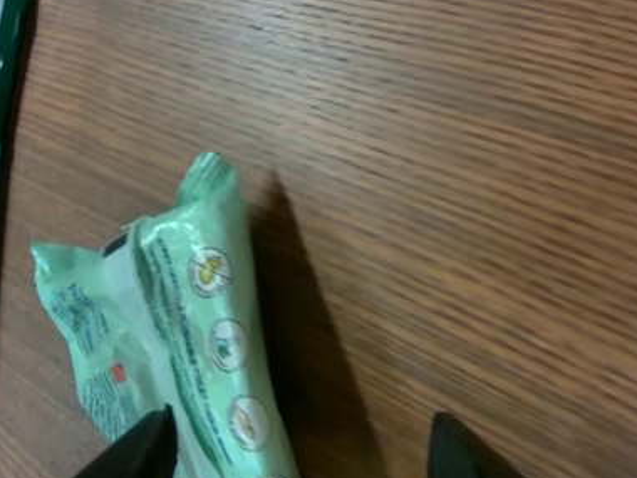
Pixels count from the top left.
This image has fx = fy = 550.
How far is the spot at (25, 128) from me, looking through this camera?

Roughly 0.20 m.

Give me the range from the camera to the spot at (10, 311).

Somewhere near 0.22 m.

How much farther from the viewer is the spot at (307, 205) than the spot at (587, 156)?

By about 0.03 m.

